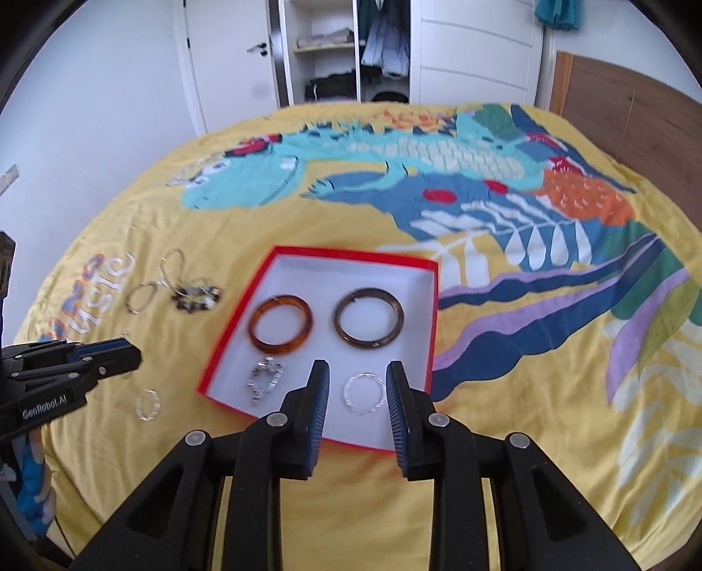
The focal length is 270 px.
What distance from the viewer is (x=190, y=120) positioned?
1676 mm

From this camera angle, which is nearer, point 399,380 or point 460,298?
point 399,380

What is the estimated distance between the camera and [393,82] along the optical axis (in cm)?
140.5

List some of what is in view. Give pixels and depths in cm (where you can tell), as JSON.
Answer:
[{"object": "silver link bracelet", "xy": [265, 380]}, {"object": "beaded bracelet", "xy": [197, 299]}, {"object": "dark brown bangle", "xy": [368, 318]}, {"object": "clear beaded ring", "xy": [363, 392]}, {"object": "red box", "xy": [351, 257], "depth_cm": 31.7}, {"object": "amber bangle", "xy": [281, 324]}]

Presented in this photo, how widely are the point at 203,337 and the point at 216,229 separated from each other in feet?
0.721

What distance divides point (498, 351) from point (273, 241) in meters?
0.331

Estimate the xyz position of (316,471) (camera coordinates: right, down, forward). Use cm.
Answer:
(-3.5, 14.8, 19.8)

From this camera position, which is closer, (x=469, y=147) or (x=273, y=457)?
(x=273, y=457)

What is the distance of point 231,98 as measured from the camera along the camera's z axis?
152.3cm

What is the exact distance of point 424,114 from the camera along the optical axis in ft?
2.693

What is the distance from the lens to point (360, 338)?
0.278 meters

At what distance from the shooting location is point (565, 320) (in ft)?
0.862

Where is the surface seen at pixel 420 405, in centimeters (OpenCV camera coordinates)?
(2.2, 3.7, 8.9)

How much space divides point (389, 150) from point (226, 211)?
1.311 ft

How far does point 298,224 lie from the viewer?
1.325ft

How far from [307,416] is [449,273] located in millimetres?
281

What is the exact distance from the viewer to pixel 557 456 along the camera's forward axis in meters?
0.174

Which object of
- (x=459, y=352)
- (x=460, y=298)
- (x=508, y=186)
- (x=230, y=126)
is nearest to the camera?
(x=459, y=352)
